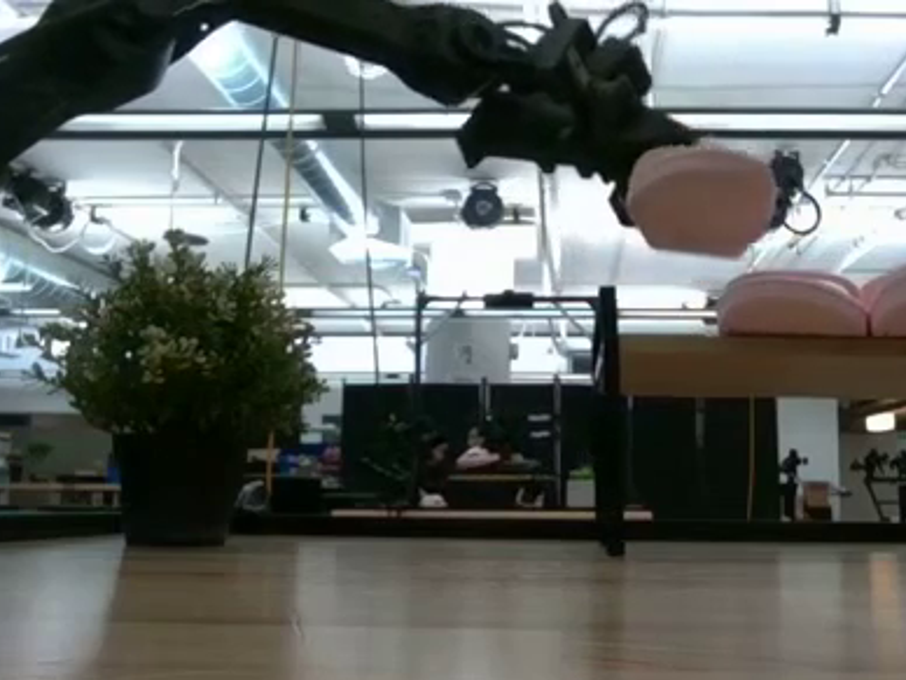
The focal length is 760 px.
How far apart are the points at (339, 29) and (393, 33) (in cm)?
4.1
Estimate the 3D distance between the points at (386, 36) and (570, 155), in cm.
16.6
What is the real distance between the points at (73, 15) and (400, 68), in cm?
23.7
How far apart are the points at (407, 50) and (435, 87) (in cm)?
4.9
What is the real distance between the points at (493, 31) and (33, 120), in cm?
33.9
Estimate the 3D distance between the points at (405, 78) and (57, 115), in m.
0.262
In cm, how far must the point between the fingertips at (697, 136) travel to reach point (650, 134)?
3.5
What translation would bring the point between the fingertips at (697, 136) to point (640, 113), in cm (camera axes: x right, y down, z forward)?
-4.0, -2.3, 1.4
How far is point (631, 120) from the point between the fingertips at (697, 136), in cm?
5.3
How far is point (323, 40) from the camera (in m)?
0.586
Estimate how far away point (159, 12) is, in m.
0.475
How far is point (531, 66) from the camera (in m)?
0.536
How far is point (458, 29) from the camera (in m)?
0.604
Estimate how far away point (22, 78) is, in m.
0.450
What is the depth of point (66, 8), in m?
0.453
